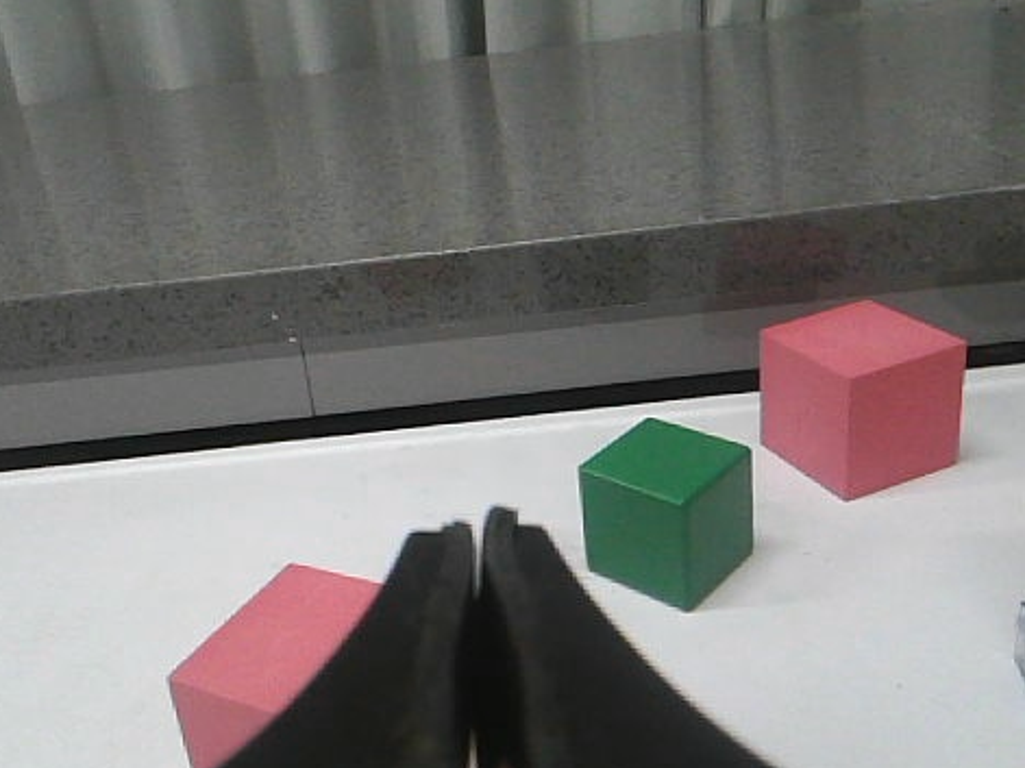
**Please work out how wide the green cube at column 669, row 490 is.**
My estimate is 6.5 cm.

